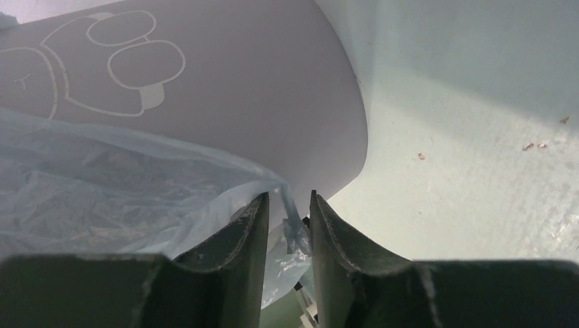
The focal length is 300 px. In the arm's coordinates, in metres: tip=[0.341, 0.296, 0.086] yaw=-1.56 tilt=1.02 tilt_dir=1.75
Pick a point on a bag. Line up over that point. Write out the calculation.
Bag: at (123, 184)
Going straight down, the gripper lands at: (400, 133)
Offset right in the image: about -0.033 m
Offset up in the image: about 0.024 m, after correcting for the viewing angle (in raw pixels, the point is below the landing spot)
Image right, in the arm's axes = (cos(yaw), sin(yaw)) = (cos(-1.56), sin(-1.56)) = (0.011, -1.000)
Image up, in the arm's axes = (-sin(yaw), cos(yaw)) = (1.000, 0.011)
Move = offset right * image right + offset up * image up = -0.033 * (0.011, -1.000) + 0.024 * (1.000, 0.011) = (0.024, 0.033) m
New position = tip + move = (0.341, 0.296) + (0.024, 0.033) = (0.365, 0.329) m
Length of the move = sqrt(0.024^2 + 0.033^2) = 0.041 m
Already lined up (within 0.02 m)? 0.041 >= 0.02, so no
